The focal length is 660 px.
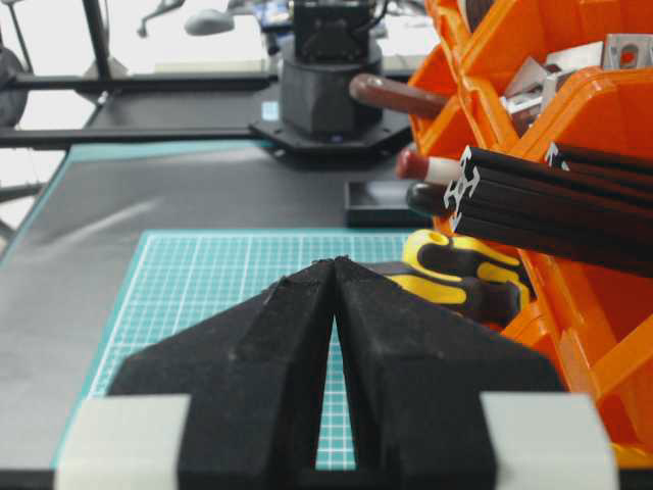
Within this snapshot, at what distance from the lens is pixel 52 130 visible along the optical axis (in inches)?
28.18

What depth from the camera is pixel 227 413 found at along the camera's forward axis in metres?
0.08

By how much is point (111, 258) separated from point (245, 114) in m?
0.27

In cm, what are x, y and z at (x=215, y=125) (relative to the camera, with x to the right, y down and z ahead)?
(-12.1, -14.7, 75.1)

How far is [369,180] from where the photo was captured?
2.103ft

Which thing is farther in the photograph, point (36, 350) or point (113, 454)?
point (36, 350)

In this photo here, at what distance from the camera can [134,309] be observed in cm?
50.7

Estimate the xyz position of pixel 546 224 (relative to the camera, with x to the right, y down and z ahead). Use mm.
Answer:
(66, -9, 197)

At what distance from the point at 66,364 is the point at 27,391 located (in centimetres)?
3.1

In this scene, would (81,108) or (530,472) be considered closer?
(530,472)

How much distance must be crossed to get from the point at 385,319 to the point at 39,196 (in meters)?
0.59

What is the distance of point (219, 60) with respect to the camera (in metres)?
0.88

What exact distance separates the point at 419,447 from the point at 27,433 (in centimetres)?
41.7

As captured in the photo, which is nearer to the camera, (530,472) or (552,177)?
(530,472)

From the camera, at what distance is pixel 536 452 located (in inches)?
2.77

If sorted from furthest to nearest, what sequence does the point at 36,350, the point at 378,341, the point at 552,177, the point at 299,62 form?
the point at 299,62, the point at 36,350, the point at 552,177, the point at 378,341

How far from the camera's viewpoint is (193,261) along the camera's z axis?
0.55 metres

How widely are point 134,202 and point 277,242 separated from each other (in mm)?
149

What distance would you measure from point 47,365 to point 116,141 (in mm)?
311

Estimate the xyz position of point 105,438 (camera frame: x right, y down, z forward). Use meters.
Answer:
(-0.022, 0.019, 0.067)

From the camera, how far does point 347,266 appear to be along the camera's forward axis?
0.14 m

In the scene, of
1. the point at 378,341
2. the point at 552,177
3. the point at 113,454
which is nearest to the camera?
the point at 113,454

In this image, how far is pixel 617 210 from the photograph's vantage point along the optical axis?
0.625 ft
